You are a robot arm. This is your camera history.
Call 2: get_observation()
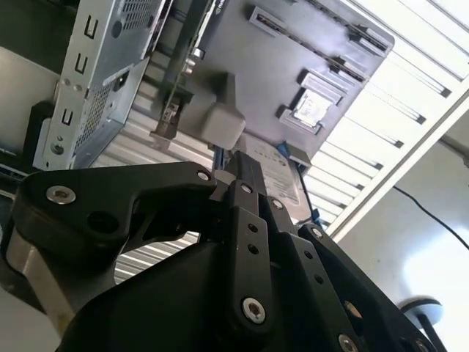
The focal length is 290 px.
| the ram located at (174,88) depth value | 266 millimeters |
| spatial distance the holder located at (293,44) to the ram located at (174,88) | 144 millimeters |
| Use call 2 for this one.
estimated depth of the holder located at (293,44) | 314 millimeters |
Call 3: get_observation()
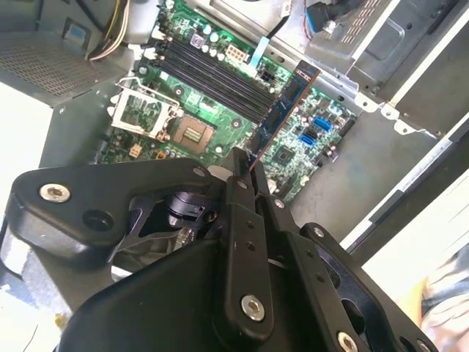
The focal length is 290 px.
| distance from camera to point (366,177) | 282 millimeters |
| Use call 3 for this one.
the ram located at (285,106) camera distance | 138 millimeters |
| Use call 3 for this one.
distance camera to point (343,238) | 273 millimeters |
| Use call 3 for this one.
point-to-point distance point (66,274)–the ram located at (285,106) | 111 millimeters |
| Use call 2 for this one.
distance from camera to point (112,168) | 90 millimeters |
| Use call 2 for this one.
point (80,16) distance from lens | 156 millimeters |
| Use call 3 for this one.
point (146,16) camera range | 298 millimeters |
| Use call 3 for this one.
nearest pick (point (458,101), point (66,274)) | point (66,274) |
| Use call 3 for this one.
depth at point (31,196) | 66 millimeters |
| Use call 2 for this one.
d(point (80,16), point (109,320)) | 164 millimeters |
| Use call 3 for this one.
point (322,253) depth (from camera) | 107 millimeters |
